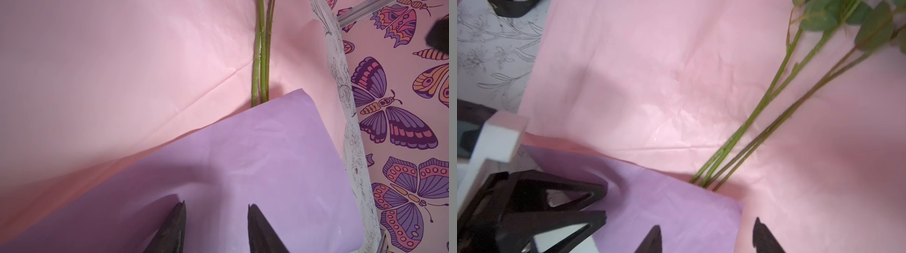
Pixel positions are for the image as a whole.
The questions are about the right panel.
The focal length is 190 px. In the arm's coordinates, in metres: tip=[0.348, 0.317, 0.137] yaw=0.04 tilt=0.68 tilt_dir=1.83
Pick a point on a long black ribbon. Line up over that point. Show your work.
Long black ribbon: pixel (514, 0)
Going straight down, the gripper lands at: (724, 197)
Offset right in the image ≈ -0.331 m
Offset up in the image ≈ 0.281 m
Image right, in the arm's axes = (cos(yaw), sin(yaw)) = (cos(0.04), sin(0.04)) = (0.999, 0.040)
Image up, in the arm's axes = (-sin(yaw), cos(yaw)) = (-0.040, 0.999)
Move = offset right * image right + offset up * image up = -0.331 * (0.999, 0.040) + 0.281 * (-0.040, 0.999) = (-0.342, 0.267) m
Target = tip + move = (0.348, 0.317) + (-0.342, 0.267) = (0.006, 0.584) m
Distance to move = sqrt((-0.342)^2 + 0.267^2) = 0.434 m
Already lined up (within 0.02 m)? 0.434 >= 0.02, so no
